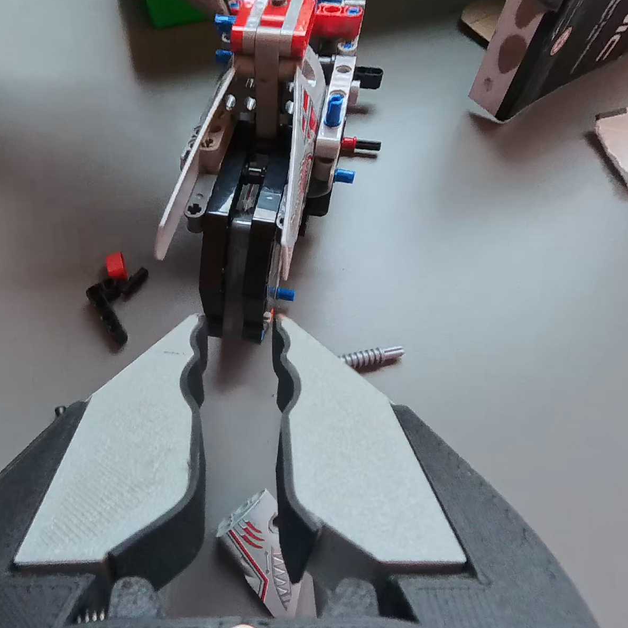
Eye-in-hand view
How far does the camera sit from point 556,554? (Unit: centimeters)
16.3 cm.

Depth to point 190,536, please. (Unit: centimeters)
6.6 cm.

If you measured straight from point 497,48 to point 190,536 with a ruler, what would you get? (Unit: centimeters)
27.1 cm.

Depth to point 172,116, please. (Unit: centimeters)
26.0 cm.

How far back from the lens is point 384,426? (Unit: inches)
3.6 in.

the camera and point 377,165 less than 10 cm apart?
Nope.

